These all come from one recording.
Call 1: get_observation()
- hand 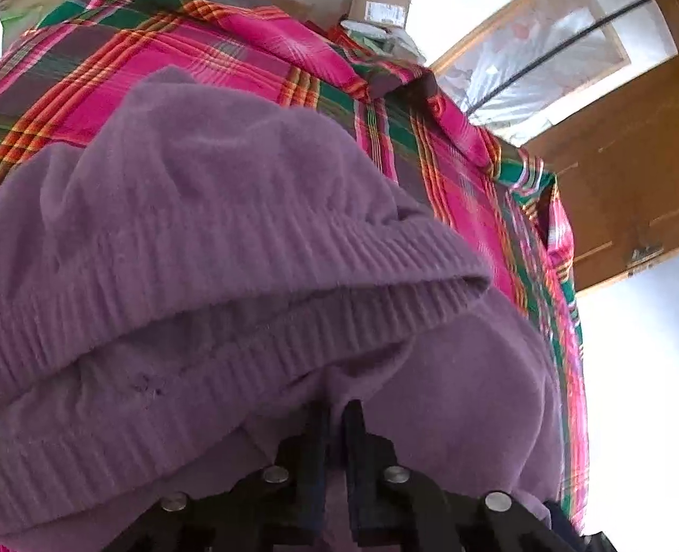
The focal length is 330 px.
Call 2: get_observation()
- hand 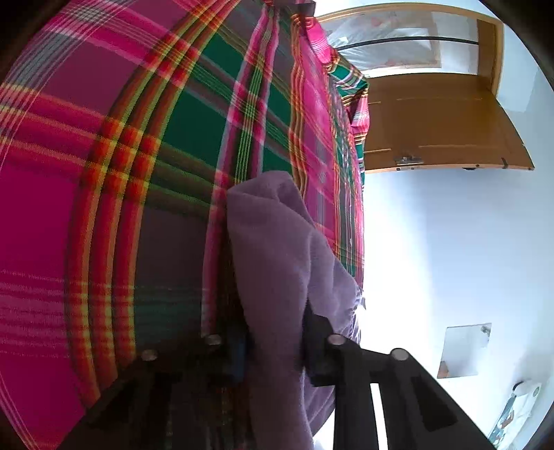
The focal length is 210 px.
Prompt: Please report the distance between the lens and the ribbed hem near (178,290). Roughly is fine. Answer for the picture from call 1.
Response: 8 cm.

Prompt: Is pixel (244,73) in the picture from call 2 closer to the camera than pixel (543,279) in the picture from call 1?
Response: Yes.

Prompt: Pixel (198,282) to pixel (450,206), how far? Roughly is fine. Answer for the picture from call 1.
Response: 26 cm.

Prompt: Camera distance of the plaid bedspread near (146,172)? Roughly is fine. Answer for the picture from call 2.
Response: 8 cm.

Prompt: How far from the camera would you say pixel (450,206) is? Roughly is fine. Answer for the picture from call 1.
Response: 29 cm.

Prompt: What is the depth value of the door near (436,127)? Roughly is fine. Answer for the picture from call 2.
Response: 95 cm.

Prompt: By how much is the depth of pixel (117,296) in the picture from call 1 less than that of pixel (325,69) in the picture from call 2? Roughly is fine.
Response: 26 cm.

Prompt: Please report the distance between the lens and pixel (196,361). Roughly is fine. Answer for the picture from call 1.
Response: 9 cm.

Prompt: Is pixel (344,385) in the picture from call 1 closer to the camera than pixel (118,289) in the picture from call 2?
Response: No.

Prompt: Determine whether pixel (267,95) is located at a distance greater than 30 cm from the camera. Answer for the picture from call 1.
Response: No.

